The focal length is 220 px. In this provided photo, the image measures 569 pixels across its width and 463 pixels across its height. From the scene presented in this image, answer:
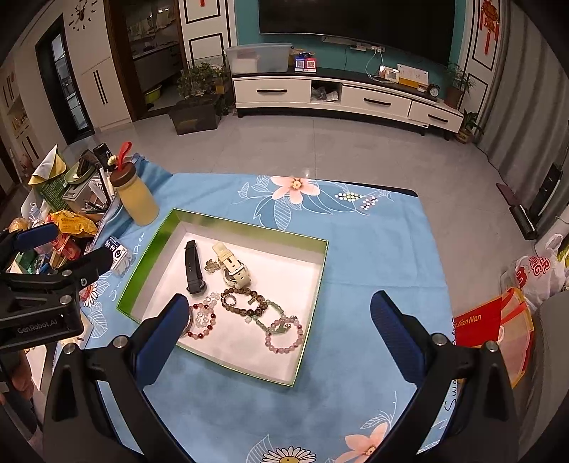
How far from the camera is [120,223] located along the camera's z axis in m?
0.398

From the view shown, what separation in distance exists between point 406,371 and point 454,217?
1.384 meters

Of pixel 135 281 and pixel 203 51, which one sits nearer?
pixel 135 281

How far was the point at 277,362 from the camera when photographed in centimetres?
27.1

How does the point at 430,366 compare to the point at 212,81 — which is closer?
the point at 430,366

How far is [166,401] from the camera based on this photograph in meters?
0.224

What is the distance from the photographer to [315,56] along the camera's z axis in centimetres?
140.3

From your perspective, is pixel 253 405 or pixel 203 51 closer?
pixel 253 405

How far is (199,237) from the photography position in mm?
402

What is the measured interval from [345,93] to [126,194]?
64.27 inches

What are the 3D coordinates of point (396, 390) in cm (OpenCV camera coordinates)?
(17.4, 23.9, 23.2)

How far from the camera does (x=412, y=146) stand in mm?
1441

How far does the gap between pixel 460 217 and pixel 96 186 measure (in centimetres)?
168.4

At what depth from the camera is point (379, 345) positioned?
279 mm

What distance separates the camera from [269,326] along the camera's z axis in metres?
0.302

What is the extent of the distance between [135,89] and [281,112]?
1869mm

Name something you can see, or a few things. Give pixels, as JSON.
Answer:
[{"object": "greenish bead strand", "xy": [265, 322]}]

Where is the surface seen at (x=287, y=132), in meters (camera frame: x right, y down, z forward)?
(0.042, -0.724, 1.487)
